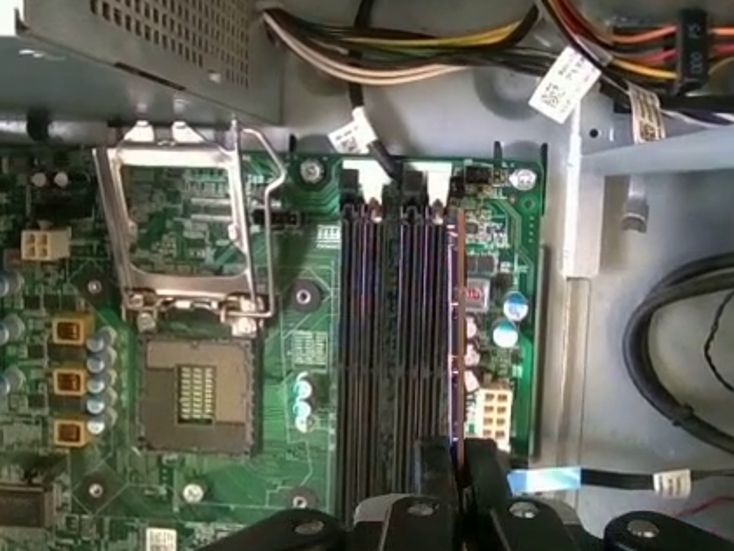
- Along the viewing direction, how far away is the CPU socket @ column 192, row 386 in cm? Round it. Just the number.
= 25
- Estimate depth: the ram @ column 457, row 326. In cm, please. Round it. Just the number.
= 23
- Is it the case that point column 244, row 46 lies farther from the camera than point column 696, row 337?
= No
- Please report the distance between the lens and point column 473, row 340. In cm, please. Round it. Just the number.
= 23
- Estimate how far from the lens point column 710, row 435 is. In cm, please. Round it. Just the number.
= 23
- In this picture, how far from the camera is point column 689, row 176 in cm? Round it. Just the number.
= 24
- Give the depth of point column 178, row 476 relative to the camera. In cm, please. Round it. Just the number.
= 26
